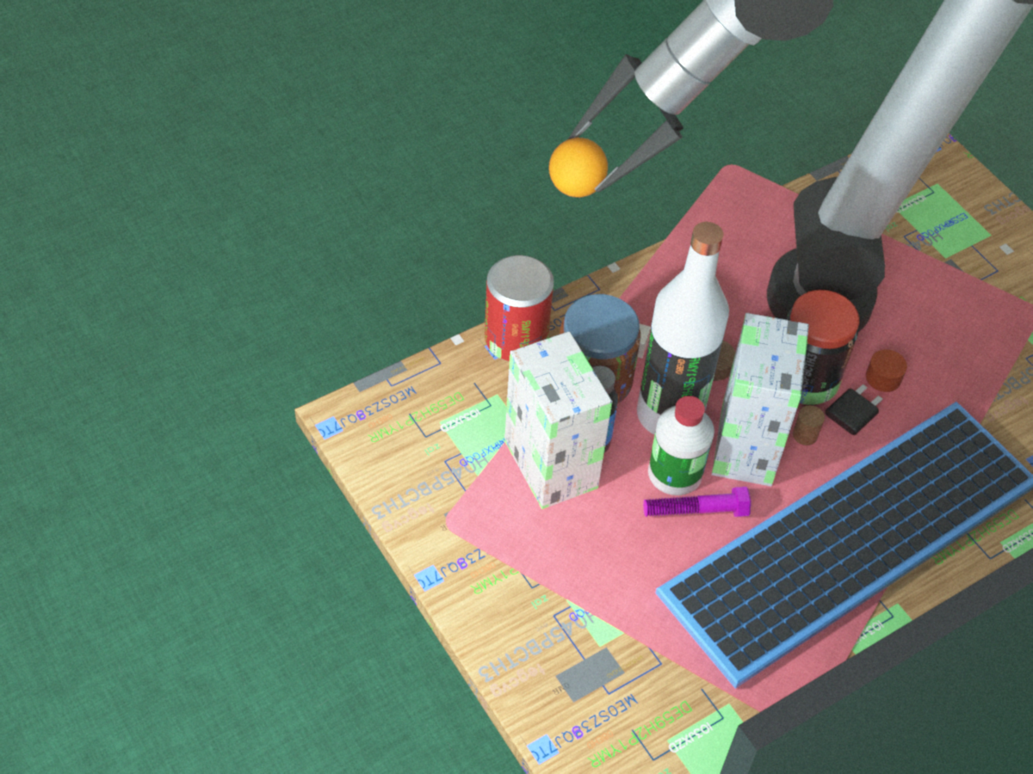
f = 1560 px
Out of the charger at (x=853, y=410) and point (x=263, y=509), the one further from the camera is point (x=263, y=509).
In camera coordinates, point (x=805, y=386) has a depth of 1.74m.
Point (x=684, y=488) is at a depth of 1.68m.
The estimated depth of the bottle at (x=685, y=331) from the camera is 1.59m.
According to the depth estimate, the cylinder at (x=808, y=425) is 1.71m from the camera.
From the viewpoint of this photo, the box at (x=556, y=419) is 1.55m away.
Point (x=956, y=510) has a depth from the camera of 1.68m.
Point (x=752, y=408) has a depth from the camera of 1.60m.
